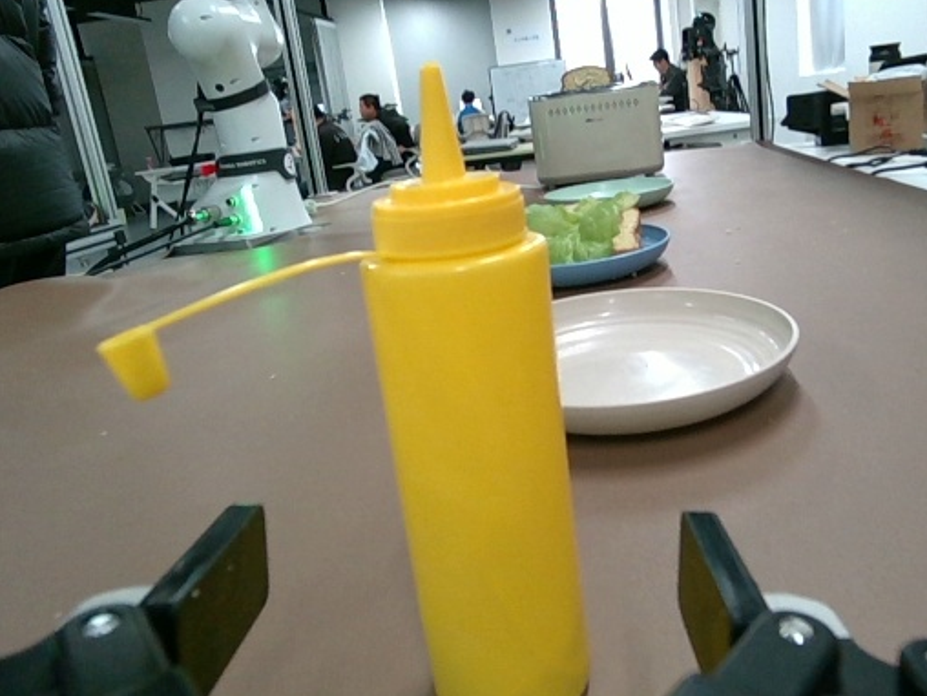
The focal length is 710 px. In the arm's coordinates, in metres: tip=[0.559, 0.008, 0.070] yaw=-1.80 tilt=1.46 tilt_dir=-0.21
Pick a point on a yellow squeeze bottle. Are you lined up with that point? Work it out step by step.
Yellow squeeze bottle: at (458, 273)
Where the gripper would land, going straight down: below the picture
Gap right in the picture ≈ 0.003 m
Gap up in the picture ≈ 0.008 m
Picture right, in the arm's axes = (cos(yaw), sin(yaw)) = (cos(-1.80), sin(-1.80)) = (-0.227, -0.974)
Picture up, in the arm's axes = (-sin(yaw), cos(yaw)) = (0.974, -0.227)
Move = gap right × picture right + gap up × picture up = 0.003 × (-0.227, -0.974) + 0.008 × (0.974, -0.227) = (0.007, -0.005) m
New position = tip + move = (0.559, 0.008) + (0.007, -0.005) = (0.566, 0.003) m
Length of the move = √(0.007² + (-0.005)²) = 0.009 m
Lined up (within 0.02 m)? 0.009 < 0.02, so yes
